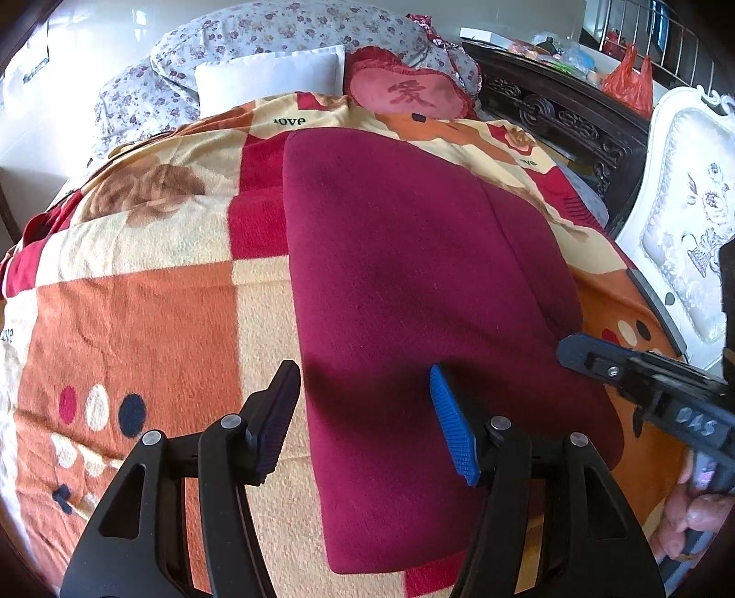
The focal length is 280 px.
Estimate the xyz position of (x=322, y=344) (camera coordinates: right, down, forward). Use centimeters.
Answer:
(-1.9, 1.9, 12.6)

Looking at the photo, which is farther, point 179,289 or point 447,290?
point 179,289

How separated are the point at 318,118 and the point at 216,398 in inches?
16.22

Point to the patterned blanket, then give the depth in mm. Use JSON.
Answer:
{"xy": [137, 322], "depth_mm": 167}

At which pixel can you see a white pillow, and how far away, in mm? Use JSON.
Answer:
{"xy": [271, 77], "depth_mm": 502}

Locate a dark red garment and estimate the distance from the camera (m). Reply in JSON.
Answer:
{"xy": [413, 257], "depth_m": 0.144}

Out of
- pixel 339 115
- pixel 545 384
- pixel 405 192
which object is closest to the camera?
pixel 545 384

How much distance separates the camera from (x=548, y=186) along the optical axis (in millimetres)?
438

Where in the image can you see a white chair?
(689, 207)

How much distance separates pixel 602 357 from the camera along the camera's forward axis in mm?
106

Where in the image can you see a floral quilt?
[275,32]

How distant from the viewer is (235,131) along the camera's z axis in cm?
32.5

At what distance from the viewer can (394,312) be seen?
12.9 cm

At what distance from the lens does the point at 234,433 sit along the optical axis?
0.229 feet

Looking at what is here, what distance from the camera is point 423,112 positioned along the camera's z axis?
618 mm

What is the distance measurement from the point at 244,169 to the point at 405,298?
0.300 meters

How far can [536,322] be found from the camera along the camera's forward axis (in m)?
0.137

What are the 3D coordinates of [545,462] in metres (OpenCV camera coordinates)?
(0.053, 0.047, 0.061)

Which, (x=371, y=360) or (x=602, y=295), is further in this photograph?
(x=602, y=295)

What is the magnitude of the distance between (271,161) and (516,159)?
465 millimetres

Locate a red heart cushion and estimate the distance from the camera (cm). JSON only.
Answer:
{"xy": [408, 92], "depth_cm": 62.3}

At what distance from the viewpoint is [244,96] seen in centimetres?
50.0

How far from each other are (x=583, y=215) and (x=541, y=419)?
51.7cm
